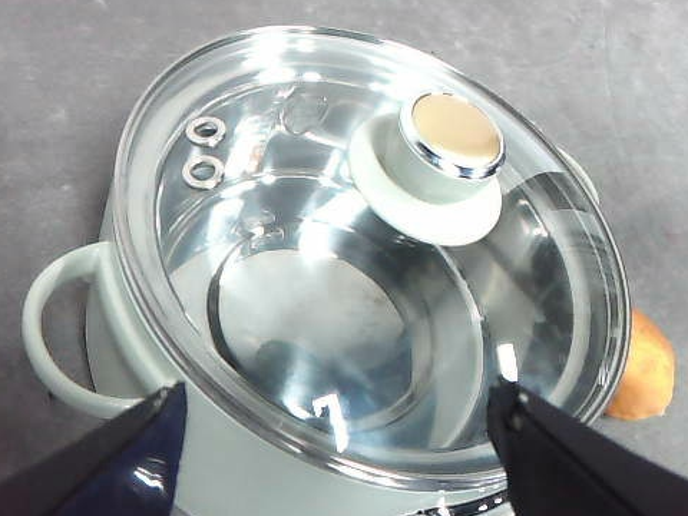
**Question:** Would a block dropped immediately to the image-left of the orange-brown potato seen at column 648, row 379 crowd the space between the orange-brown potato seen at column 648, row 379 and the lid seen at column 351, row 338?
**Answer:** yes

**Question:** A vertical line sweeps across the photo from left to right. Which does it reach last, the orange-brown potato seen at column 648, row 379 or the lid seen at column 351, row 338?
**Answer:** the orange-brown potato

